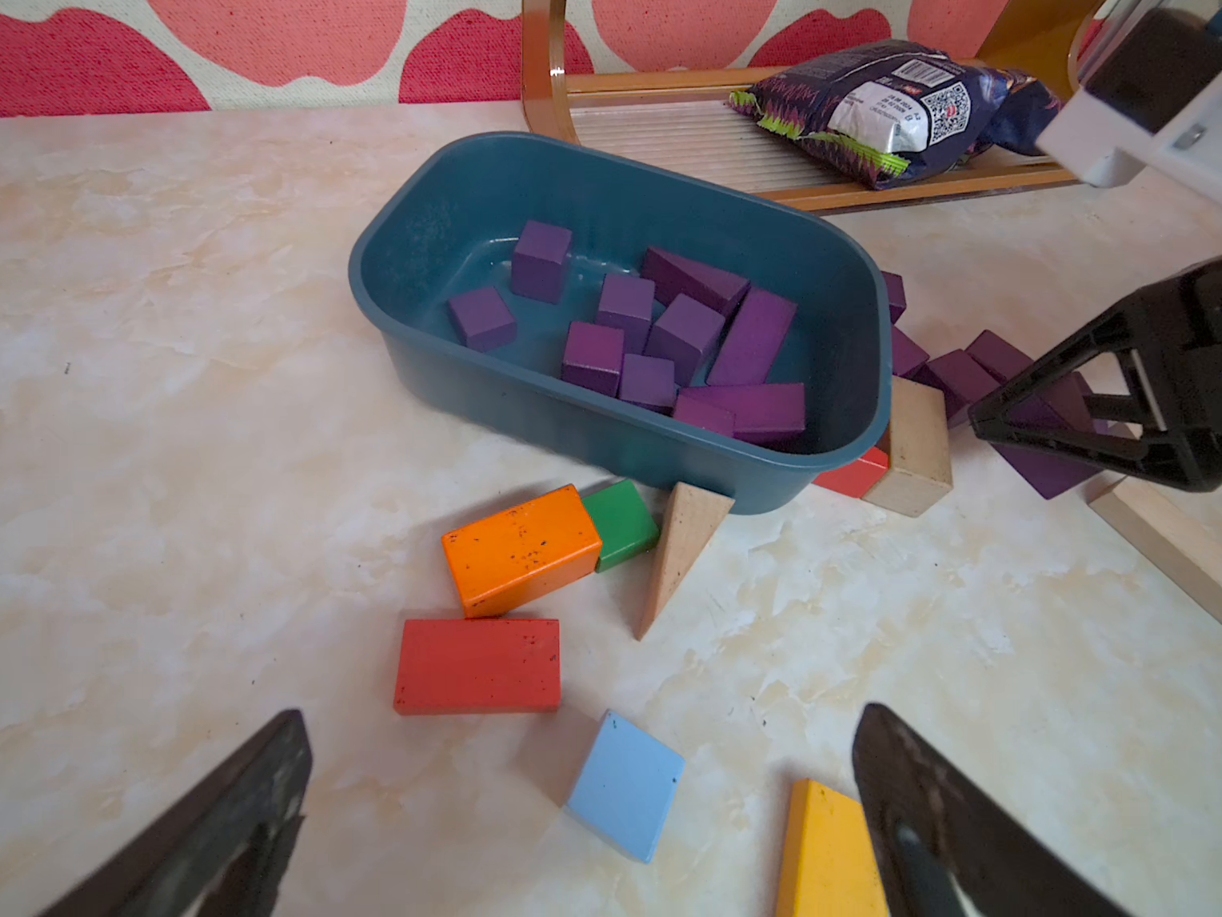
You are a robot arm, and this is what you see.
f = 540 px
**Compared to 2.3 inches, is the light-blue block @ x=624, y=788 wider? (Y/N)**
N

**Before I go further, how long is the red block @ x=469, y=665? Roughly is fine.**
2 inches

